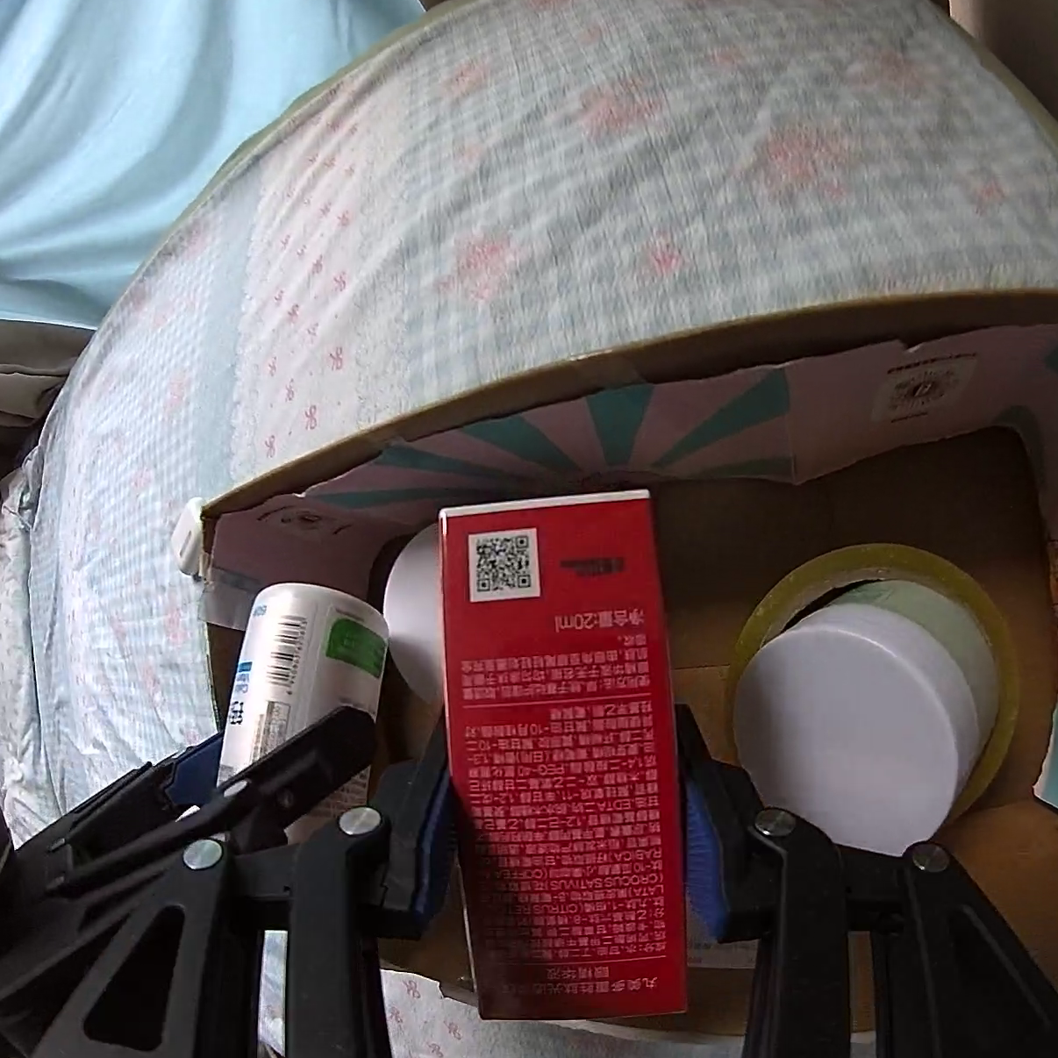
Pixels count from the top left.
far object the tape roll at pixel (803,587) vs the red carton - The tape roll
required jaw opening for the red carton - 4 centimetres
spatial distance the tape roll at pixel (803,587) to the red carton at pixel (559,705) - 9 centimetres
